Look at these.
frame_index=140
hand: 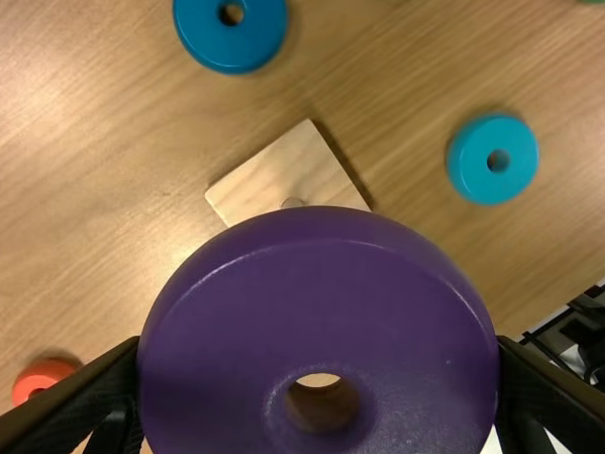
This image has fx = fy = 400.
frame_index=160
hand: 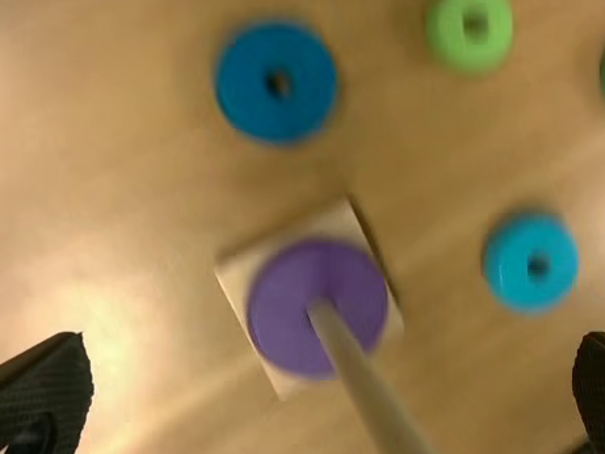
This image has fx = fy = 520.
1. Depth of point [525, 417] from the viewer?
35.7 centimetres
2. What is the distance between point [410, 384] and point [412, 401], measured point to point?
1.2 centimetres
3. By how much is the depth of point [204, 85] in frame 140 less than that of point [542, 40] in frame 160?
6.0 centimetres
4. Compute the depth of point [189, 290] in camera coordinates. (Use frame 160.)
30.0 centimetres
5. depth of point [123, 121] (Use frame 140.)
25.7 centimetres
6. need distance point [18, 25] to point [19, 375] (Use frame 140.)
23.1 centimetres
